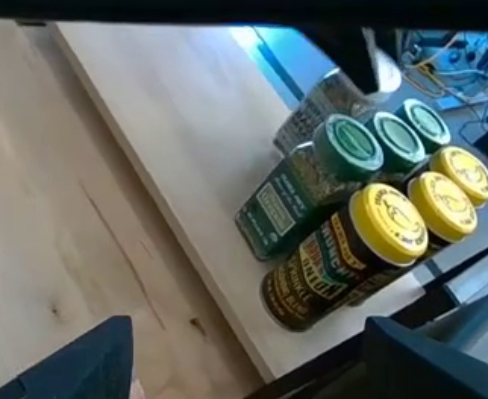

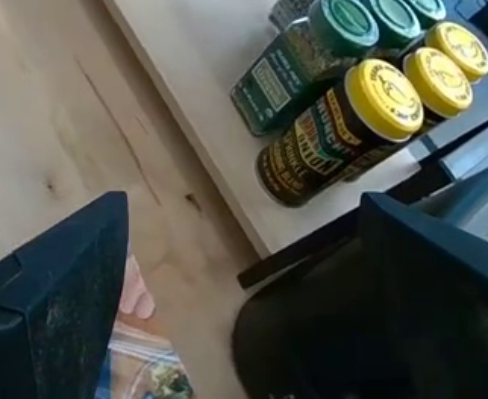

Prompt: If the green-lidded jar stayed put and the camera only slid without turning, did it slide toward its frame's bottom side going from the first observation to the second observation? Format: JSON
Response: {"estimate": "yes"}

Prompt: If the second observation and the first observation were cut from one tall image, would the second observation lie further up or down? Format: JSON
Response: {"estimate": "down"}

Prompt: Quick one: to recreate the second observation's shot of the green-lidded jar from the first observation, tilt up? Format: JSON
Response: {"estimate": "no"}

